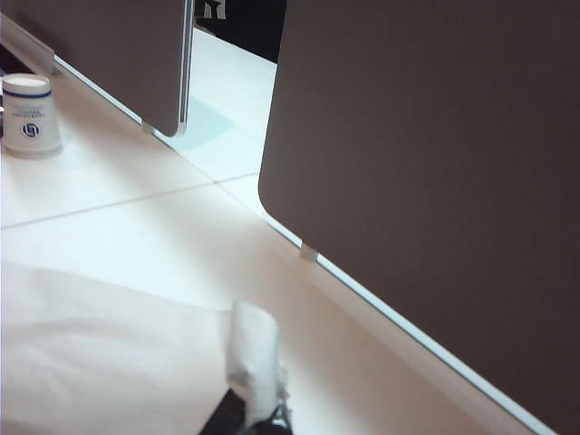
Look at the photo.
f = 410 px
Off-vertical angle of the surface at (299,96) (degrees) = 2°
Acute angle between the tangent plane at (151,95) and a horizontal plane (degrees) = 89°
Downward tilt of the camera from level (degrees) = 30°
